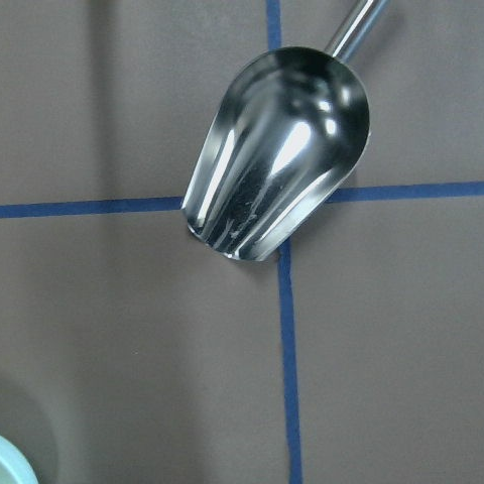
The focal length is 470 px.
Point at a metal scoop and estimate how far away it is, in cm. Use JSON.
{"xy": [289, 133], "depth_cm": 31.5}
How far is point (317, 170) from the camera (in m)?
0.31
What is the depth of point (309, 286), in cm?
33.8
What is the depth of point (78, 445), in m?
0.35
